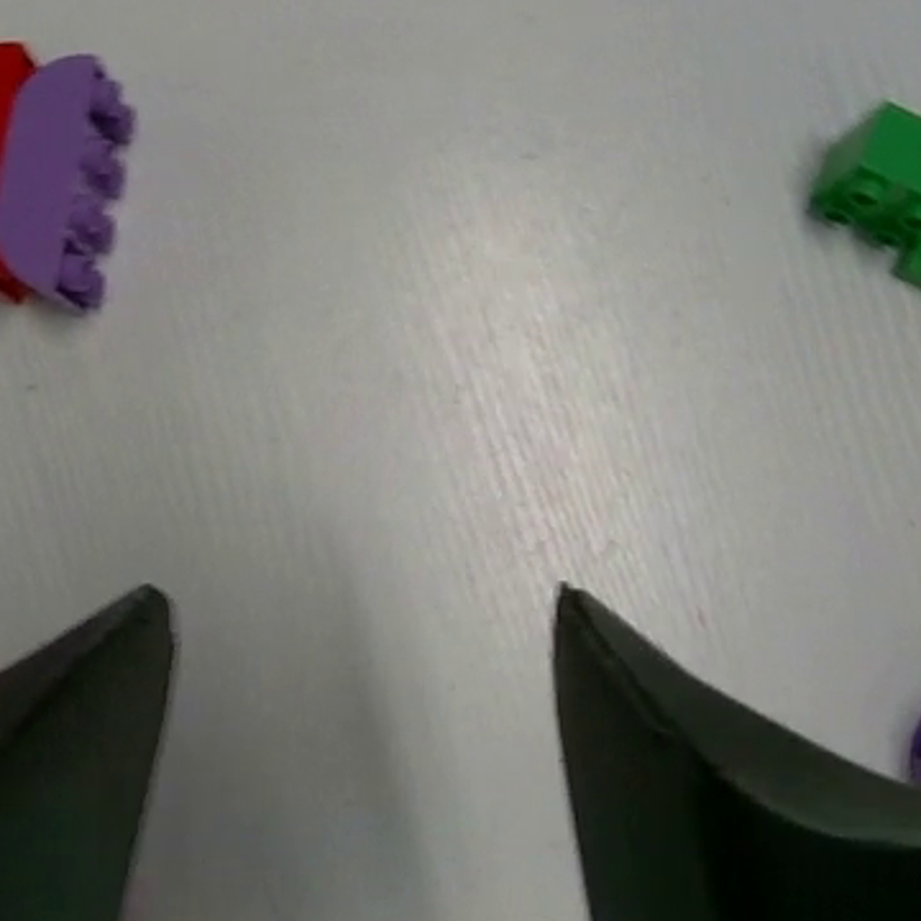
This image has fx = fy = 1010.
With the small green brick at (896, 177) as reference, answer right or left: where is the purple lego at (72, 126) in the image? left
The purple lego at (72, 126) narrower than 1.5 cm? no
